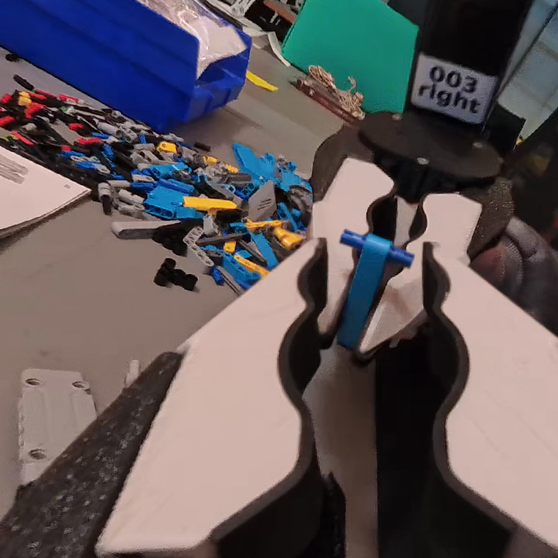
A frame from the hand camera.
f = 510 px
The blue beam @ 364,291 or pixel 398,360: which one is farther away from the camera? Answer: pixel 398,360
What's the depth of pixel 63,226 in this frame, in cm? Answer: 34.7 centimeters
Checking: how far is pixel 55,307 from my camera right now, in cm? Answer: 28.6 centimeters
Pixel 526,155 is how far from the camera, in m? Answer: 1.432 meters
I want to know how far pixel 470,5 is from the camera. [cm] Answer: 20.5 centimeters
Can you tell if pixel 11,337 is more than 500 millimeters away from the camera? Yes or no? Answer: no
